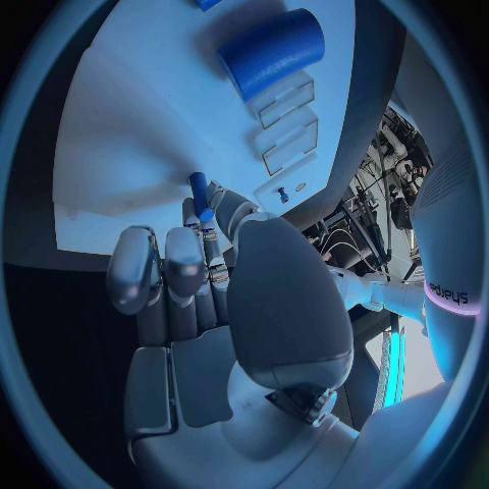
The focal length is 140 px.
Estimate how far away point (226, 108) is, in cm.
9.0
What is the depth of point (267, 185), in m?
0.203
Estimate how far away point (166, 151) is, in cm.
9.8
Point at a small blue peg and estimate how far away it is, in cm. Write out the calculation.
Pixel: (199, 195)
Edges: (195, 172), (206, 220)
Apparent span = √((206 - 195)² + (220 - 172)²) = 49 px
Actual span ≈ 4.2 cm
Distance = focal length × actual span / apparent span = 140 × 4.2 / 49 = 12.0 cm
